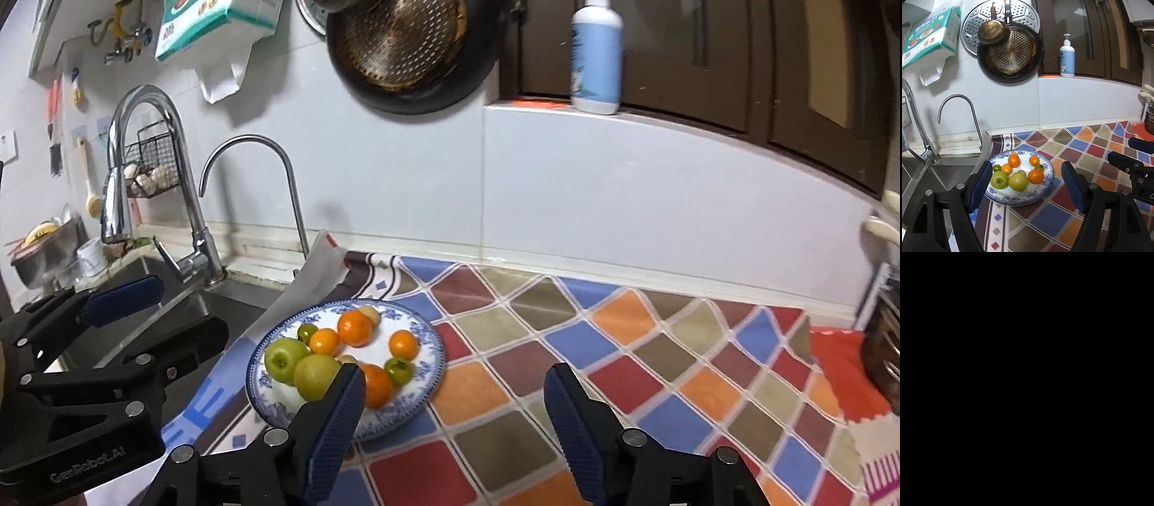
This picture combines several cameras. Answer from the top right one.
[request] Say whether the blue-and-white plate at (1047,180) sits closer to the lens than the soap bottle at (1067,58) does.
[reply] yes
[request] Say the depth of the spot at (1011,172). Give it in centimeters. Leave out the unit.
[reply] 32.3
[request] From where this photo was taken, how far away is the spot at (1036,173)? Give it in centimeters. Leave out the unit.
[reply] 29.1
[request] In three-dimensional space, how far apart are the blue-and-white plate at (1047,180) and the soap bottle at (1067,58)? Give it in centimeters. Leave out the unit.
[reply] 43.6
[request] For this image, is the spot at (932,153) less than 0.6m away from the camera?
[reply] yes
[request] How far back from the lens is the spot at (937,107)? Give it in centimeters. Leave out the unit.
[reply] 41.3
